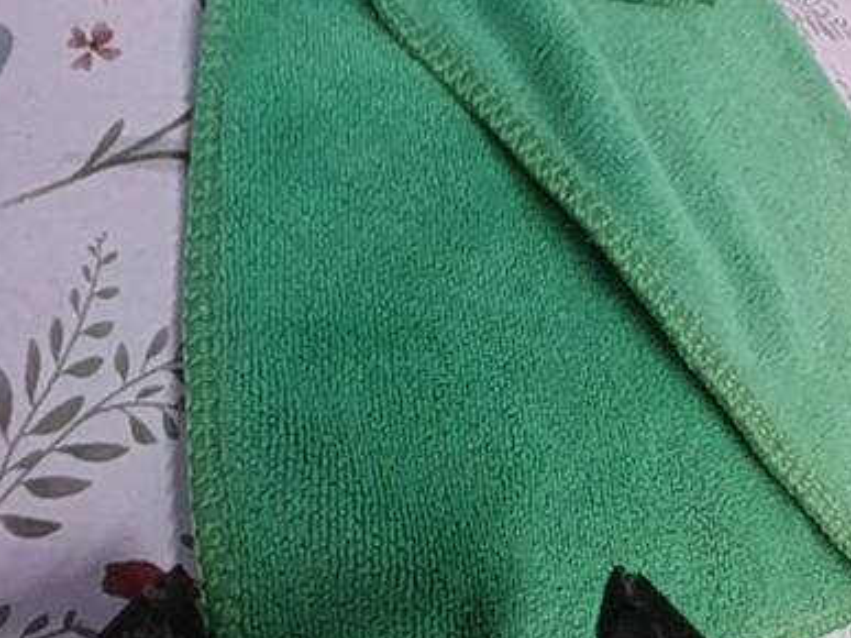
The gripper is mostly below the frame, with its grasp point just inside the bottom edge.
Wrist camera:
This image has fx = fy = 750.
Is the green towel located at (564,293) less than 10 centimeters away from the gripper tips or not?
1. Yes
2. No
1.
